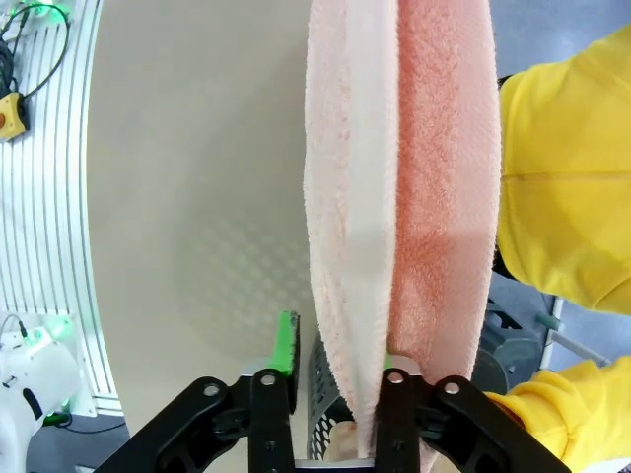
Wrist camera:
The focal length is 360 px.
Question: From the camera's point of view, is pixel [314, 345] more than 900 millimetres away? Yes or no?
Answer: no

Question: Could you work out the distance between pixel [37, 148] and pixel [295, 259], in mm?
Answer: 551

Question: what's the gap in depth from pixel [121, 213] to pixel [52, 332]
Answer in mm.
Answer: 128

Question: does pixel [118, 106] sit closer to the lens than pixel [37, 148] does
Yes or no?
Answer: yes

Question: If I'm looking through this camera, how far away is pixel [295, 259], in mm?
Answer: 486

